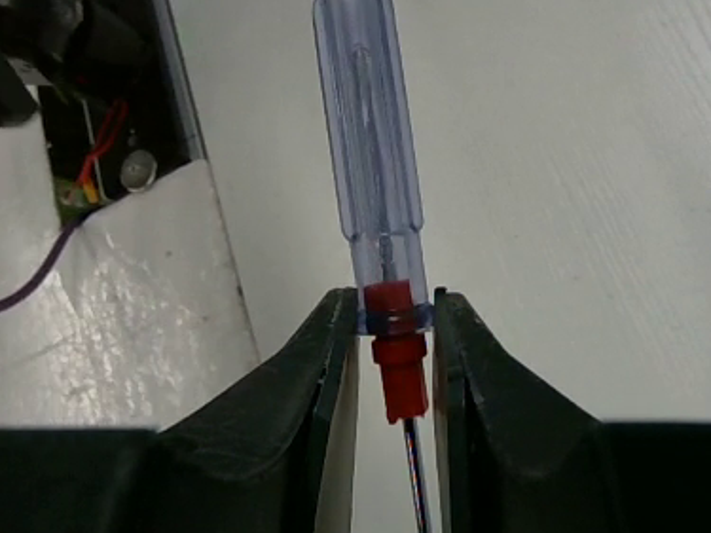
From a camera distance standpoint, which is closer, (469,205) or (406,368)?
(406,368)

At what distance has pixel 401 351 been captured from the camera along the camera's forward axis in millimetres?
141

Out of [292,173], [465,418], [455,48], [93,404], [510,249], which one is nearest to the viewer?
[465,418]

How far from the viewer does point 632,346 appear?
1.218ft

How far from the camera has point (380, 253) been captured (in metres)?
0.144

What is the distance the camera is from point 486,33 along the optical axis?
16.87 inches

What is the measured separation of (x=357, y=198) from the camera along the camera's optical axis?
0.145 m

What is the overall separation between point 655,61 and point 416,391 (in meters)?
0.315

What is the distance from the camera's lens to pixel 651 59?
0.386m

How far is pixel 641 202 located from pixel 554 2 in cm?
12.8

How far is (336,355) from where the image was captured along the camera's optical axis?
106mm

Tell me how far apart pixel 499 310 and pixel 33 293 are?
34.0 cm

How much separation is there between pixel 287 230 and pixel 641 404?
8.95 inches

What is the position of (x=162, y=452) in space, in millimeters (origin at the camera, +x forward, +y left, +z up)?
(41, 10, -10)

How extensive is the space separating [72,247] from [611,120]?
0.374 meters

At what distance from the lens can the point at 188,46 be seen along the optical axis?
0.524 metres

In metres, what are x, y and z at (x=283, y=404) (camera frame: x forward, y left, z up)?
(0.089, 0.008, -0.016)

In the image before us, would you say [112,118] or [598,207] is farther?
[112,118]

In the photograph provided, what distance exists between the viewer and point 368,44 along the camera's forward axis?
14.4 cm

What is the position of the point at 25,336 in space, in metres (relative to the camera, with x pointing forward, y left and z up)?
(0.545, 0.232, -0.049)

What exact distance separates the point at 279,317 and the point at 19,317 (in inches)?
8.43

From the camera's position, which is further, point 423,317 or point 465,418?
point 423,317

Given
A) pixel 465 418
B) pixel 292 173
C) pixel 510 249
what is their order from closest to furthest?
pixel 465 418
pixel 510 249
pixel 292 173
